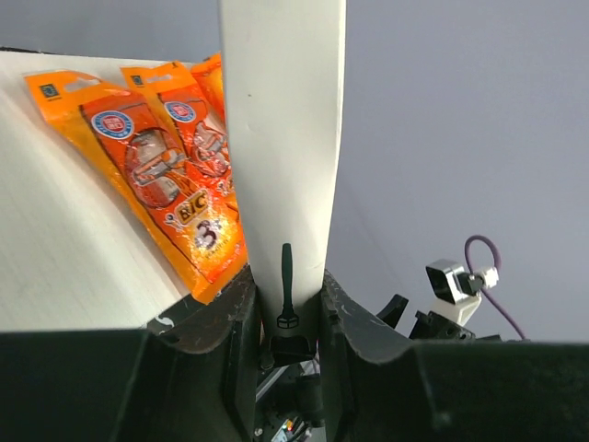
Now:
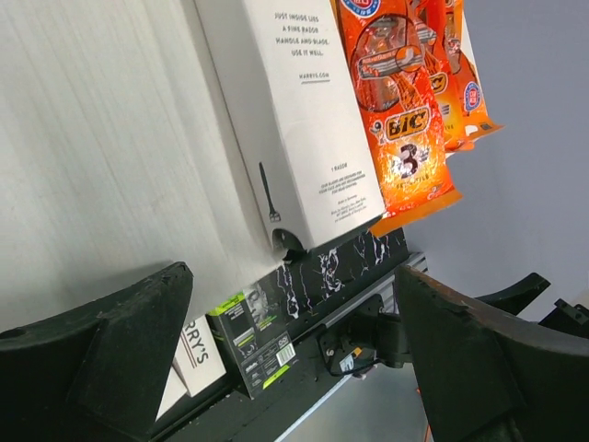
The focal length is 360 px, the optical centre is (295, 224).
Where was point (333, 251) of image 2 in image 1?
hidden
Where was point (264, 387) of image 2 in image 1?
out of view
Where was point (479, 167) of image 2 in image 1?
hidden
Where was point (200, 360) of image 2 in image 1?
out of view
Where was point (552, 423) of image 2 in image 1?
on the gripper
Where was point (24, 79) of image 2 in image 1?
out of view
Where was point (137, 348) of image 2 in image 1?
on the gripper
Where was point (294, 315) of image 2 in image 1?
hidden
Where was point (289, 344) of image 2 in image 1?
hidden
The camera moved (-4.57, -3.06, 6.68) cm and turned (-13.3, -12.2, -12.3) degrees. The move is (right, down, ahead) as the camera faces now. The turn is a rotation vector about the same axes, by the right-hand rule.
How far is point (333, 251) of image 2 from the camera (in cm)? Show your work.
Match in image 1: hidden, so can't triangulate
Estimated depth ≈ 71.1 cm
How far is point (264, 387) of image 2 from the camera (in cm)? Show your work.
Match in image 1: out of view, so can't triangulate
Estimated depth ≈ 52.2 cm
